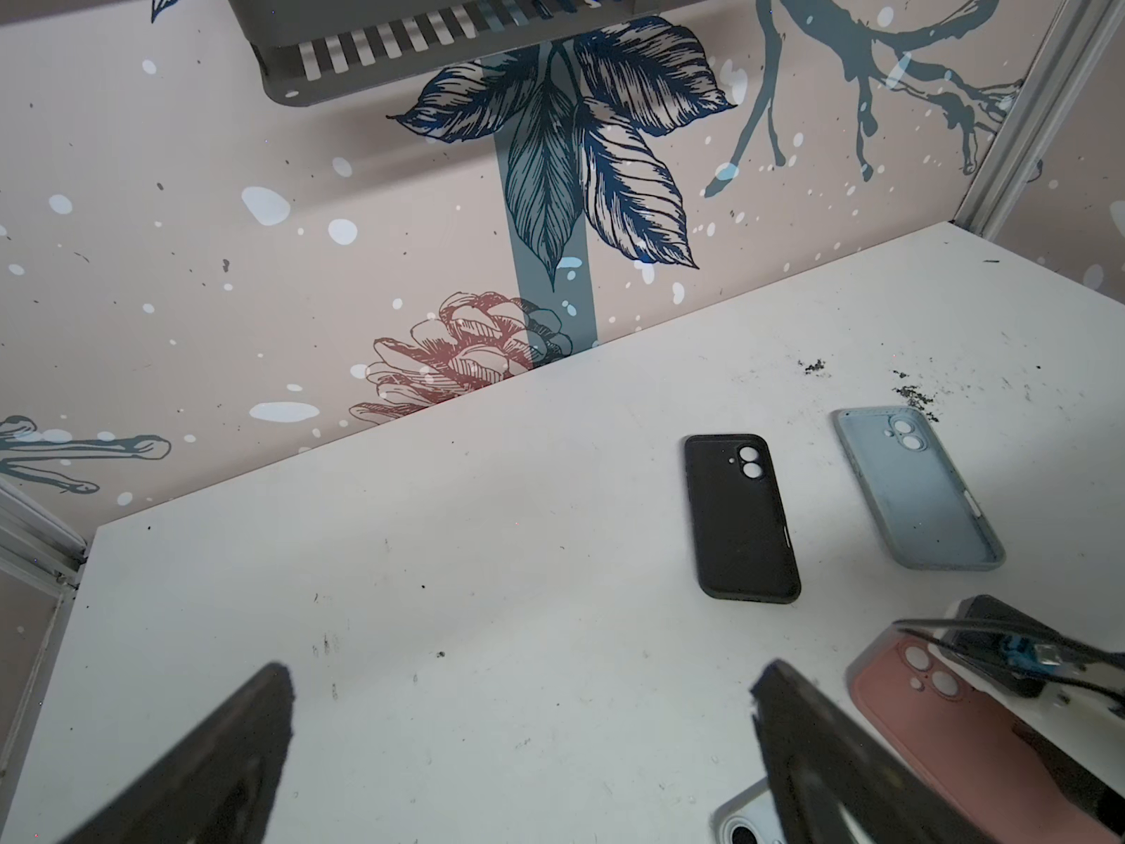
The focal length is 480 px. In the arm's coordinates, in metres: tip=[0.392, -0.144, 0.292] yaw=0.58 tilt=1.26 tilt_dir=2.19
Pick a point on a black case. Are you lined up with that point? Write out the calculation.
Black case: pixel (742, 543)
Going straight down, the gripper lands: below the picture
Offset right in the picture ≈ 0.152 m
Offset up in the picture ≈ 0.173 m
Picture right, in the arm's axes = (cos(yaw), sin(yaw)) = (cos(0.58), sin(0.58)) = (0.836, 0.548)
Picture up, in the arm's axes = (-sin(yaw), cos(yaw)) = (-0.548, 0.836)
Move = offset right * picture right + offset up * picture up = 0.152 * (0.836, 0.548) + 0.173 * (-0.548, 0.836) = (0.032, 0.228) m
New position = tip + move = (0.392, -0.144) + (0.032, 0.228) = (0.424, 0.084) m
Distance to move = sqrt(0.032^2 + 0.228^2) = 0.230 m
Lined up (within 0.02 m)? 0.230 >= 0.02, so no
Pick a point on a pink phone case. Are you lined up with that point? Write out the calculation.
Pink phone case: pixel (948, 728)
Going straight down, the gripper lands: below the picture
Offset right in the picture ≈ 0.238 m
Offset up in the picture ≈ 0.048 m
Picture right, in the arm's axes = (cos(yaw), sin(yaw)) = (cos(0.58), sin(0.58)) = (0.836, 0.548)
Picture up, in the arm's axes = (-sin(yaw), cos(yaw)) = (-0.548, 0.836)
Move = offset right * picture right + offset up * picture up = 0.238 * (0.836, 0.548) + 0.048 * (-0.548, 0.836) = (0.173, 0.171) m
New position = tip + move = (0.392, -0.144) + (0.173, 0.171) = (0.565, 0.027) m
Distance to move = sqrt(0.173^2 + 0.171^2) = 0.243 m
Lined up (within 0.02 m)? 0.243 >= 0.02, so no
